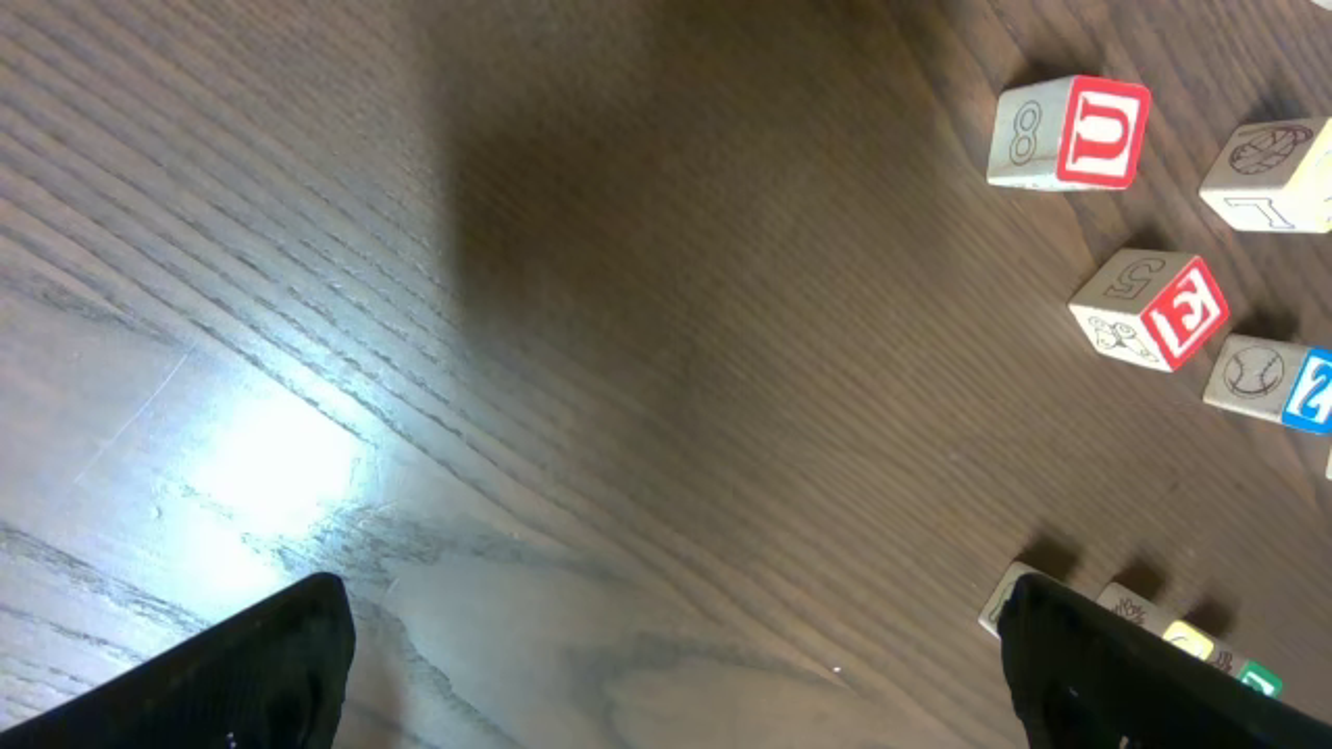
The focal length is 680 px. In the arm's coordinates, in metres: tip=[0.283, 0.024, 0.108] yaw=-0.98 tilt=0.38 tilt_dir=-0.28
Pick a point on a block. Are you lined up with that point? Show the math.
Block: pixel (1070, 121)
Spot straight below the gripper: (553, 402)
Error right in the picture ≈ 0.150 m
Error up in the picture ≈ 0.086 m
Picture right, in the arm's axes = (cos(yaw), sin(yaw)) = (cos(-0.98), sin(-0.98)) = (0.557, -0.830)
Picture up, in the arm's axes = (-sin(yaw), cos(yaw)) = (0.830, 0.557)
Move = error right × picture right + error up × picture up = 0.150 × (0.557, -0.830) + 0.086 × (0.830, 0.557) = (0.155, -0.077) m
Target = tip + move = (0.283, 0.024) + (0.155, -0.077) = (0.438, -0.053) m
Length of the move = √(0.155² + (-0.077)²) = 0.173 m
Lined up (within 0.02 m)? 0.173 ≥ 0.02, so no
